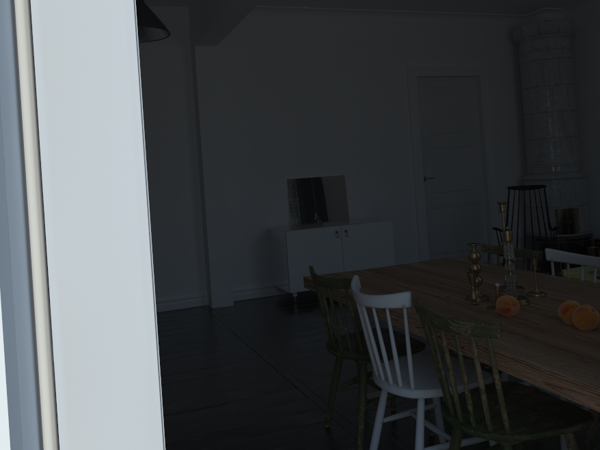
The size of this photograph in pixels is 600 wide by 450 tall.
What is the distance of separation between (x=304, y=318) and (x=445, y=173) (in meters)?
2.95

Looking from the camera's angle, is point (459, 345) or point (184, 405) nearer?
point (459, 345)

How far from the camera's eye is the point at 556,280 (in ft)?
9.73

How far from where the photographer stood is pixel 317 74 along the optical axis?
21.7 feet

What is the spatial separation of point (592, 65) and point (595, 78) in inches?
6.7

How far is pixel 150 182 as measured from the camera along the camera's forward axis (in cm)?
603

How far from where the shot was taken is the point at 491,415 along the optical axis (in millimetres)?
2161

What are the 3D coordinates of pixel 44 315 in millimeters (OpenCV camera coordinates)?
(-131, 47, 313)

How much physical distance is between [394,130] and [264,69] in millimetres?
1724

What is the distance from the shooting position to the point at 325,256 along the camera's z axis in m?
6.17

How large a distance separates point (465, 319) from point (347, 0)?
472 cm

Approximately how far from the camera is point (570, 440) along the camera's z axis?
2.14 metres

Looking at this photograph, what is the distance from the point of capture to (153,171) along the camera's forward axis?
237 inches

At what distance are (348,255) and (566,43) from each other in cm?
375

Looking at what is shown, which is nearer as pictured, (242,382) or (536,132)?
(242,382)

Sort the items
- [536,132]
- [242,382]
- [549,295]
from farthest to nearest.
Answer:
[536,132], [242,382], [549,295]

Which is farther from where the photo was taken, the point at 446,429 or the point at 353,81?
the point at 353,81

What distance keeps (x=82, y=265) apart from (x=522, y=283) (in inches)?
116

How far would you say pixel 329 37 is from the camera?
21.8ft

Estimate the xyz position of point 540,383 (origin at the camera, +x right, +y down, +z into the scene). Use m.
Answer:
(0.69, 0.46, 1.81)

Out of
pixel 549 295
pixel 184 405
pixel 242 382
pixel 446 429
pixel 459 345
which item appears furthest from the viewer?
pixel 242 382

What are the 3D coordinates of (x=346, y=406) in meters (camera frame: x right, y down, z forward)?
(0.25, 1.00, 3.45)

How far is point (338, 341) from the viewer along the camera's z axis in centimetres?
297
